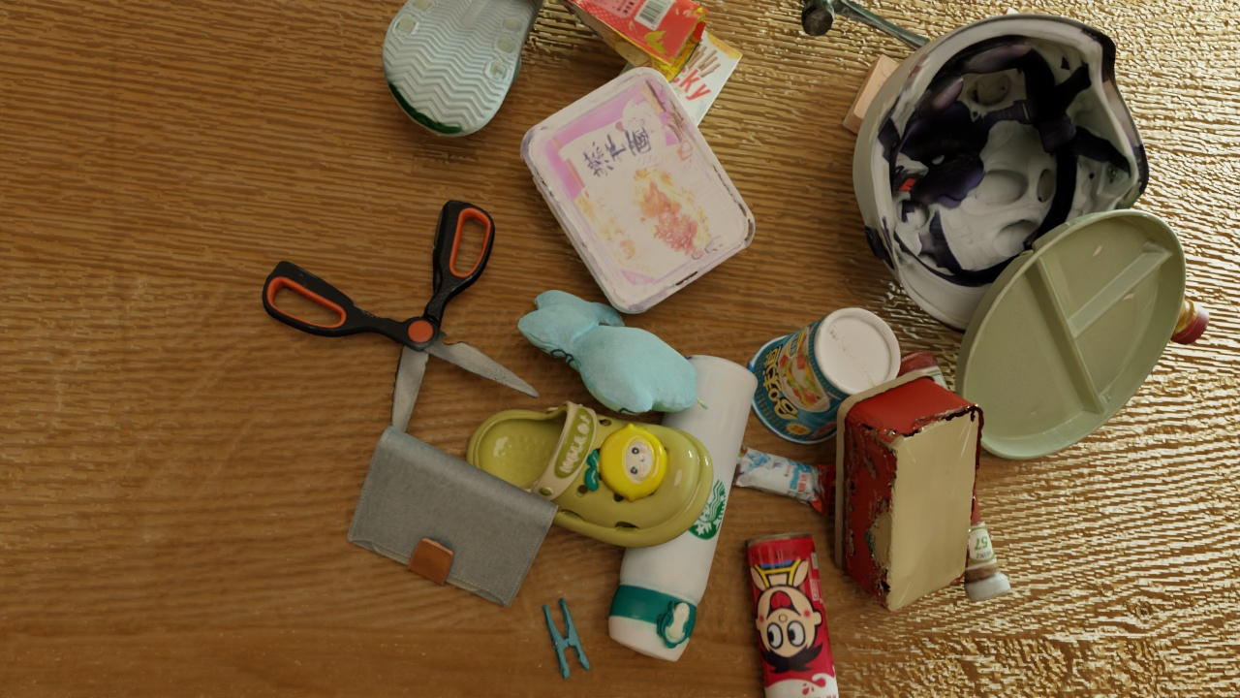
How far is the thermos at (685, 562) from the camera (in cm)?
67.1
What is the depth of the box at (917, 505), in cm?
66.3
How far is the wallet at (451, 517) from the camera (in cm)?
62.1
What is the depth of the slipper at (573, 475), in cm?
63.1
